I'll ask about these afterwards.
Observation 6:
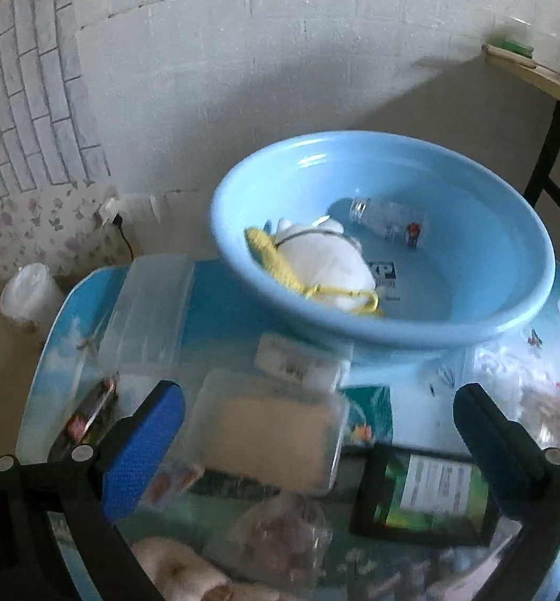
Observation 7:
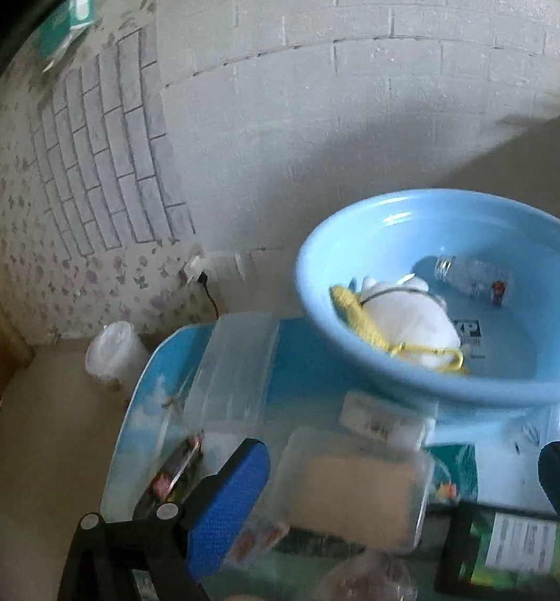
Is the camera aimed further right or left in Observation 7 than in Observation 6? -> Left.
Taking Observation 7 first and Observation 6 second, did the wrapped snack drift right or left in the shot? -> Left.
